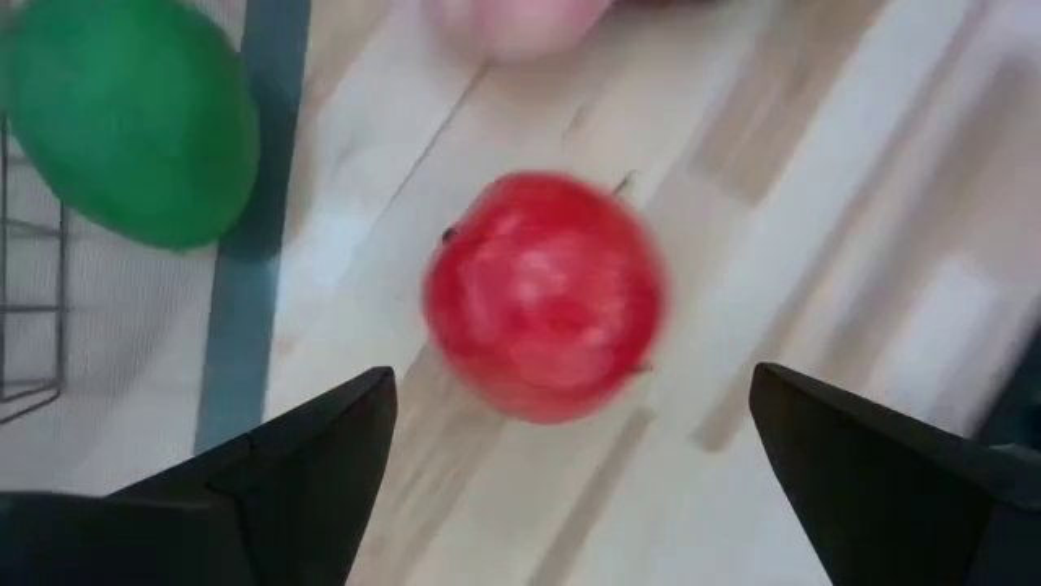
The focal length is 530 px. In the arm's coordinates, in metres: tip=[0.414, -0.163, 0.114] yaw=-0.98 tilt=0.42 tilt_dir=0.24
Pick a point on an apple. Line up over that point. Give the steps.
Apple: at (542, 297)
Where the gripper would land: (543, 372)
Offset right in the picture ≈ 0.000 m
Offset up in the picture ≈ 0.021 m
Picture right, in the arm's axes = (cos(yaw), sin(yaw)) = (cos(-0.98), sin(-0.98)) = (0.557, -0.830)
Picture up, in the arm's axes = (-sin(yaw), cos(yaw)) = (0.830, 0.557)
Move = offset right × picture right + offset up × picture up = 0.000 × (0.557, -0.830) + 0.021 × (0.830, 0.557) = (0.017, 0.012) m
Goal = tip + move = (0.414, -0.163) + (0.017, 0.012) = (0.431, -0.151) m
Distance to move = √(0.017² + 0.012²) = 0.021 m
Lined up to begin with (within 0.02 m)? 0.021 ≥ 0.02, so no
